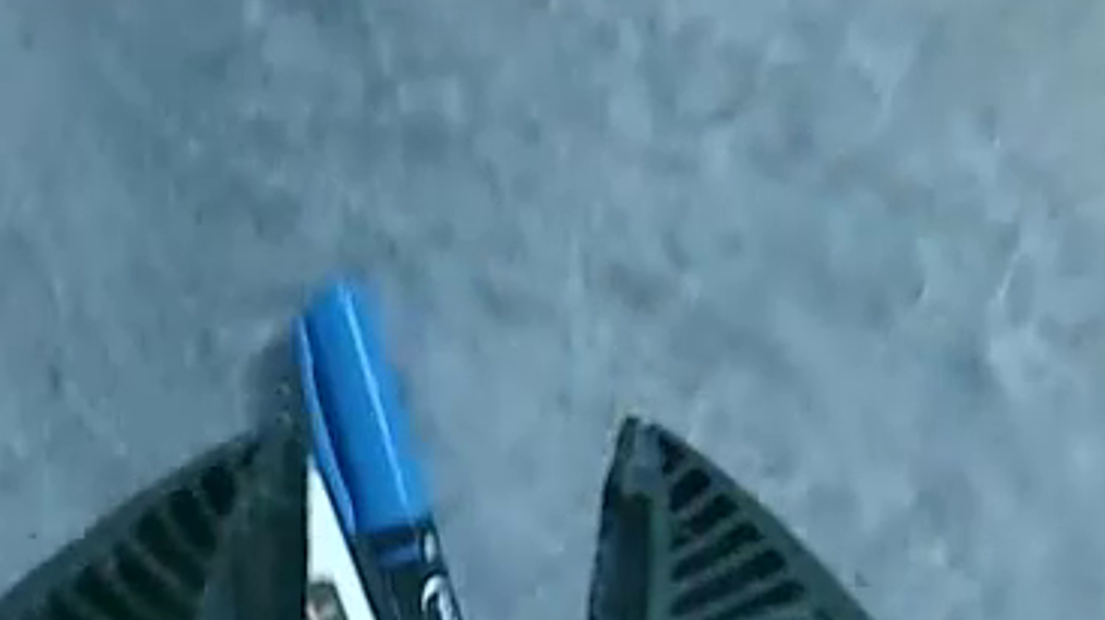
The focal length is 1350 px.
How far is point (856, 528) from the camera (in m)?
0.225
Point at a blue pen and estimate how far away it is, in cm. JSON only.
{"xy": [362, 440], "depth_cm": 21.9}
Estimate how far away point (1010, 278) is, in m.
0.237
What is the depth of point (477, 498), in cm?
22.6
